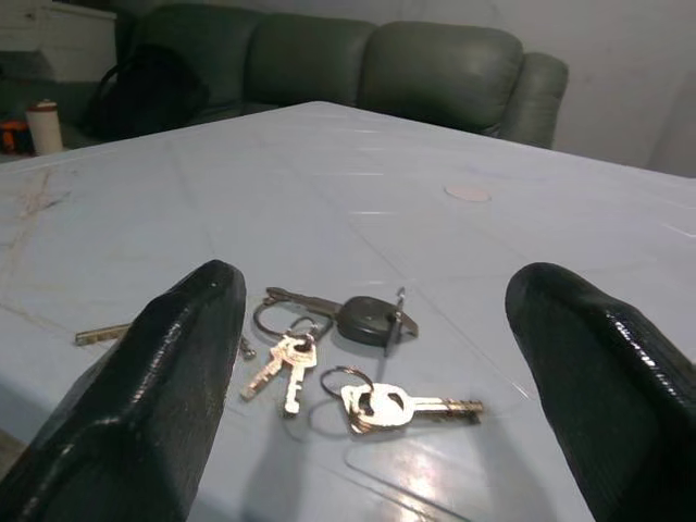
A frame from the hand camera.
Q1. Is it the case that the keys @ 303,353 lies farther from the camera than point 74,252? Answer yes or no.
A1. No

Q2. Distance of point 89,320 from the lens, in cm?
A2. Approximately 22 centimetres.

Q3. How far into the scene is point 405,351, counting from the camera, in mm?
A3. About 225 millimetres from the camera.

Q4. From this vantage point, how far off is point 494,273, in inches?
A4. It's about 12 inches away.

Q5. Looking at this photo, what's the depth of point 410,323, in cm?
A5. Point 410,323 sits about 24 centimetres away.

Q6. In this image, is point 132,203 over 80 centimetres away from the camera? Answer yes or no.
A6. No

